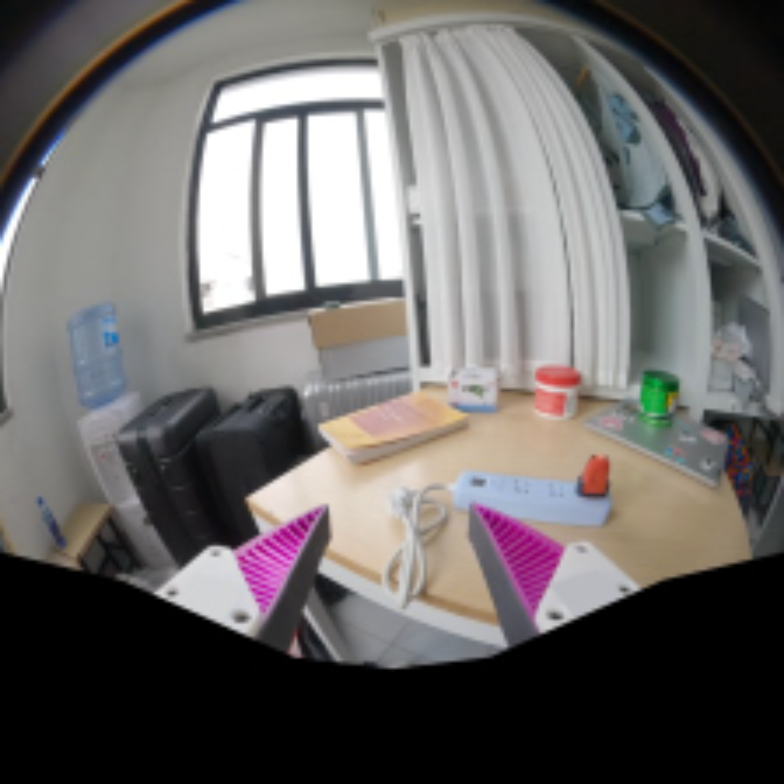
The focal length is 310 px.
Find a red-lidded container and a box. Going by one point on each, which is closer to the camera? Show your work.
Red-lidded container: at (558, 393), depth ≈ 51.8 cm
Box: at (362, 337), depth ≈ 101.8 cm
Depths: 51.8 < 101.8
Closer to the camera: red-lidded container
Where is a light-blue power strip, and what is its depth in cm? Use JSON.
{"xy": [516, 495], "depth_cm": 30.2}
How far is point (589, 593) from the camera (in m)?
0.061
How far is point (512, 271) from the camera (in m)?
0.603
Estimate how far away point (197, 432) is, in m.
0.867
